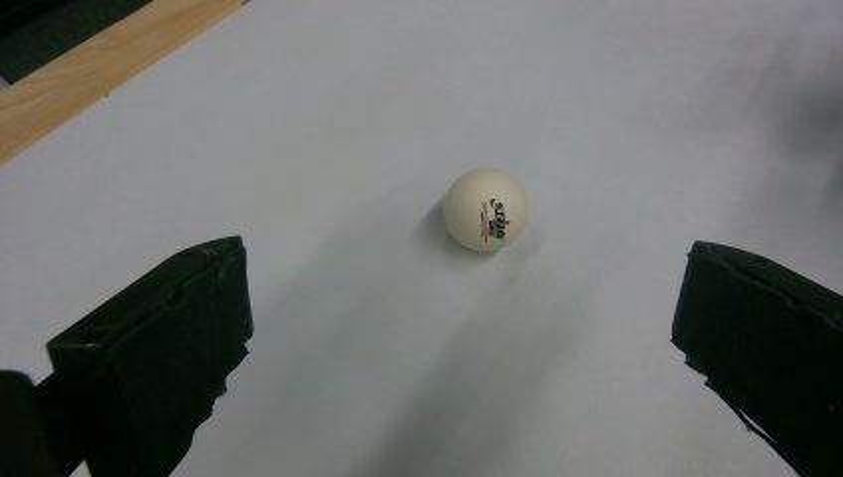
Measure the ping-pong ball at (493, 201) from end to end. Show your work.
Actual span: about 3.9 cm
Edges: (456, 239), (516, 179)
Apparent span = sqrt((516 - 456)^2 + (239 - 179)^2) = 85 px
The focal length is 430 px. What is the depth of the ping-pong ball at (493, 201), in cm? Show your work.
Depth = focal length * actual span / apparent span = 430 * 3.9 / 85 = 19.7 cm
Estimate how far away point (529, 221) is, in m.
0.228
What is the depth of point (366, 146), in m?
0.255
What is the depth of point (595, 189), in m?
0.237
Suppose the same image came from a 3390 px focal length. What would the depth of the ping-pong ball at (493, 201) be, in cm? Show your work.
Depth = focal length * actual span / apparent span = 3390 * 3.9 / 85 = 155.5 cm
